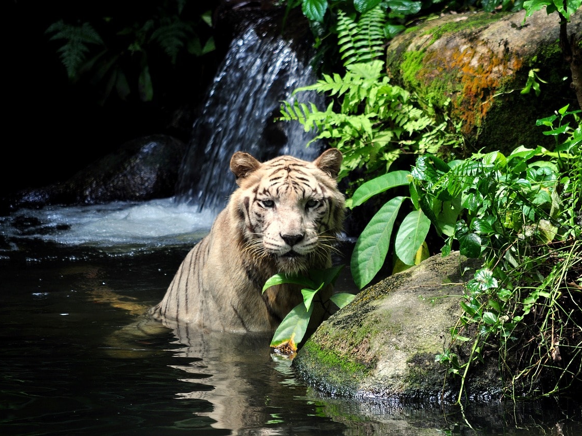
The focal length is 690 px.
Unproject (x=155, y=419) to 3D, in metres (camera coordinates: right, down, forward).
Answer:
(-0.53, 0.78, 2.67)

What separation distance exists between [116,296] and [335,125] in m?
2.26

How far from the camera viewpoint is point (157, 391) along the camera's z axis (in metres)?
3.07

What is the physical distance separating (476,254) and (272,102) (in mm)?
6247

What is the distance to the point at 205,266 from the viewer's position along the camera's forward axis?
459cm

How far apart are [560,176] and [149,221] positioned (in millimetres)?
6523

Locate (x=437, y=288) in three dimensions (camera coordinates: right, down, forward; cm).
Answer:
(70, 33, 330)

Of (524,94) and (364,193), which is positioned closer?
(364,193)

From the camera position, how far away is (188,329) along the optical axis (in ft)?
14.8

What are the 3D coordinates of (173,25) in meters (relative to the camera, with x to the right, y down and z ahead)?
(-1.90, -3.12, 11.15)

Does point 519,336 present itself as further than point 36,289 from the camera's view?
No

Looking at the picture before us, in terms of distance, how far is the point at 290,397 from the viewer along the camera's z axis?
2.97m

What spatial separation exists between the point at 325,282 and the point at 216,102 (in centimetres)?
674

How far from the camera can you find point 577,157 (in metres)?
3.15

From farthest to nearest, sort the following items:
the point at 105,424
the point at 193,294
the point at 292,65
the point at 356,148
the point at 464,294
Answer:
the point at 292,65
the point at 356,148
the point at 193,294
the point at 464,294
the point at 105,424

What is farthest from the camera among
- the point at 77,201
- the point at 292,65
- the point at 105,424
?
the point at 77,201

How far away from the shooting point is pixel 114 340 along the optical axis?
4.15 meters

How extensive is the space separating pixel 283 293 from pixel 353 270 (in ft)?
1.94

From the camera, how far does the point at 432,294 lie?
326cm

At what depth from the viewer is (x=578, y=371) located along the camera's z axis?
2.84 meters

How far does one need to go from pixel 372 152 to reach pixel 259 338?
2052mm

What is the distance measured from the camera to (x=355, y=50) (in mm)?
6630
